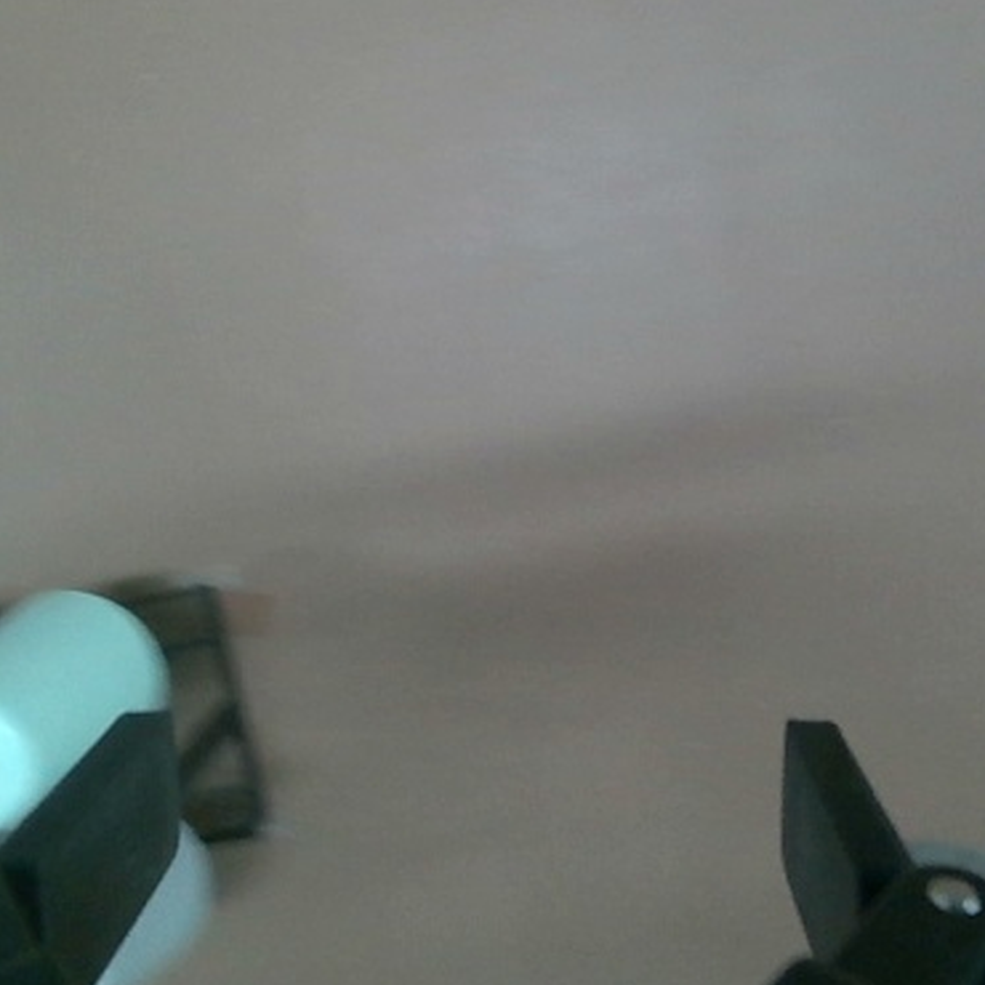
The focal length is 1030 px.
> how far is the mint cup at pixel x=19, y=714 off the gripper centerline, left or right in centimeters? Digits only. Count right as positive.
-18.4
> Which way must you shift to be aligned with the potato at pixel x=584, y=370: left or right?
can't see any potato
